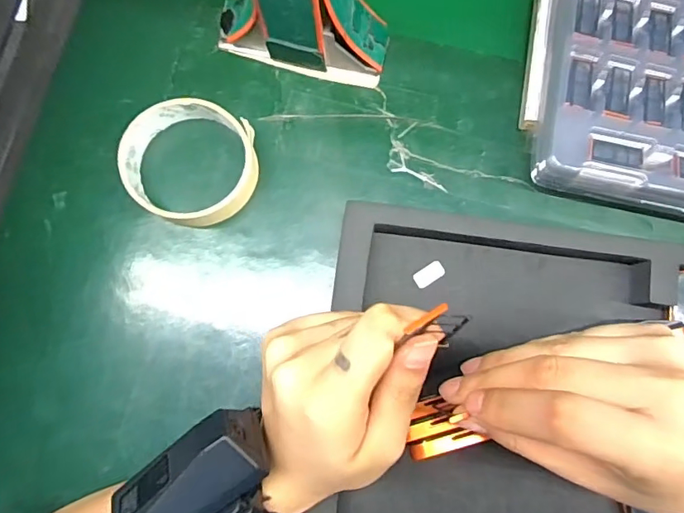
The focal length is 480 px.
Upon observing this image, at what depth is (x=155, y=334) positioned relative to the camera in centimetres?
34.3

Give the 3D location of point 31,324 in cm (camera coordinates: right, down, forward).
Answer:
(-19.7, 4.4, 34.7)

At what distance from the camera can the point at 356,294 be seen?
300 mm

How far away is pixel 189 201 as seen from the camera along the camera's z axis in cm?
35.2

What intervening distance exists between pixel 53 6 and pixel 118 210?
0.476 ft

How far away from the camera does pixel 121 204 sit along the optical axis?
0.360 m

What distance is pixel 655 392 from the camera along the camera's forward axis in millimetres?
168

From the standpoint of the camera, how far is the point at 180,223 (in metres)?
0.351

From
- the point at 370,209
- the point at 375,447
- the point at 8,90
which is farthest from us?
the point at 8,90

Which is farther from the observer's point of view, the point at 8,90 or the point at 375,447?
the point at 8,90

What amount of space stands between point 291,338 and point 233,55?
24.5 cm

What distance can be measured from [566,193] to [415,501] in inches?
9.05

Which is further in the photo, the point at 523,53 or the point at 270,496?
the point at 523,53

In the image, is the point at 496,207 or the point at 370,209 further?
the point at 496,207

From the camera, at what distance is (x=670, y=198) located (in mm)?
303

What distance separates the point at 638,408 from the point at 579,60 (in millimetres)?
252

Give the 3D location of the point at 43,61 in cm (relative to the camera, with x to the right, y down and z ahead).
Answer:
(-20.0, -13.3, 36.2)

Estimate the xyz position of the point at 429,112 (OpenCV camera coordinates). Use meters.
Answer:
(0.067, -0.108, 0.358)

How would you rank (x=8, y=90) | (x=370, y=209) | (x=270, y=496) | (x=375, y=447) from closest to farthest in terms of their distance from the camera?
(x=375, y=447) → (x=270, y=496) → (x=370, y=209) → (x=8, y=90)

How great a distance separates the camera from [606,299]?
315 millimetres

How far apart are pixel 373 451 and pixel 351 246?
0.430 feet

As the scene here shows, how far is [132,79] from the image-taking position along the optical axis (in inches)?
14.56

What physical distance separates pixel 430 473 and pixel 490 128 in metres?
0.246
